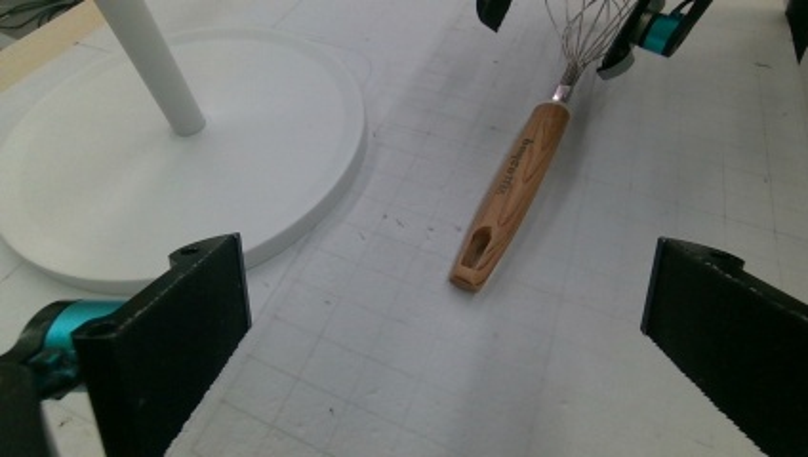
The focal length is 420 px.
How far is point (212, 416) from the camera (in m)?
0.165
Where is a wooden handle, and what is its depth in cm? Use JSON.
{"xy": [521, 176], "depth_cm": 20.8}
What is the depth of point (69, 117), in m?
0.253
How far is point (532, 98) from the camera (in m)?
0.276
